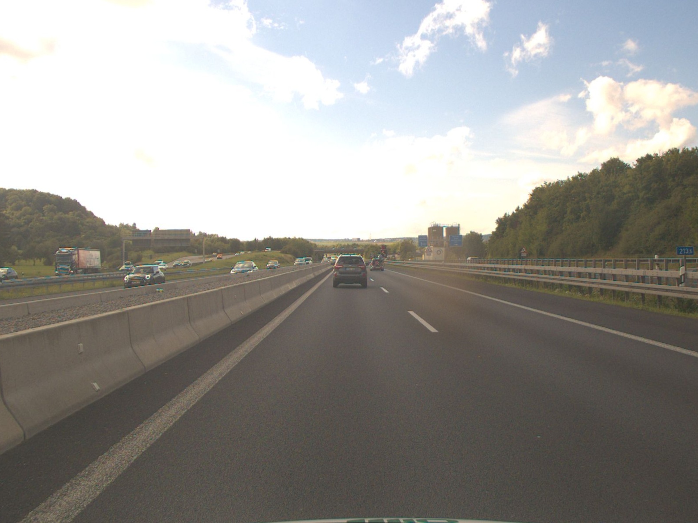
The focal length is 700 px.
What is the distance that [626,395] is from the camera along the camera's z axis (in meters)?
8.06

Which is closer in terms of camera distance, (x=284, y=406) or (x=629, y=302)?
(x=284, y=406)

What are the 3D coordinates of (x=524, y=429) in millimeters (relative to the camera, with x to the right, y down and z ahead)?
(1583, 1449, 6333)

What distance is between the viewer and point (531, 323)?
16.9m

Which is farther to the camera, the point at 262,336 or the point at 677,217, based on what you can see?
the point at 677,217

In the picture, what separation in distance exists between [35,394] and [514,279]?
126 ft

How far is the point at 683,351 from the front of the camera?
1156 centimetres

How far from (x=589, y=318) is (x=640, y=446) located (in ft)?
41.3

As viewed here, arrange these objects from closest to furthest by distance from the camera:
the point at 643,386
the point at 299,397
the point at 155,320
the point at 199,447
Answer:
the point at 199,447
the point at 299,397
the point at 643,386
the point at 155,320

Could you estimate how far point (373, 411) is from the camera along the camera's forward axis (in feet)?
23.3

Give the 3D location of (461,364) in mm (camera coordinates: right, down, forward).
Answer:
(1678, 1452, 10433)

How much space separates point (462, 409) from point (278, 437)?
2.13 m

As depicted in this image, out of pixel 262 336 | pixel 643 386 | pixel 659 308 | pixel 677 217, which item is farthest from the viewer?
pixel 677 217

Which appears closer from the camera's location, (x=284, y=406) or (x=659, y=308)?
(x=284, y=406)

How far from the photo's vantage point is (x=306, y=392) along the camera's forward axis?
26.6 ft

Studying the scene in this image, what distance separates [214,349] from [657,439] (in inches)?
308

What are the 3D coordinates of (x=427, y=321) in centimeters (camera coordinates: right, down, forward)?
(195, 142, 1750)

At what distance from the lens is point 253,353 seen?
37.7ft

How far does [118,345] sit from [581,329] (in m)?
10.4

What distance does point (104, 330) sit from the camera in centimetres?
834

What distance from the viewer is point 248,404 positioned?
7.49 m

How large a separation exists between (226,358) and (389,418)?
463 centimetres

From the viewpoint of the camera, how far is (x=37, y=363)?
651 centimetres
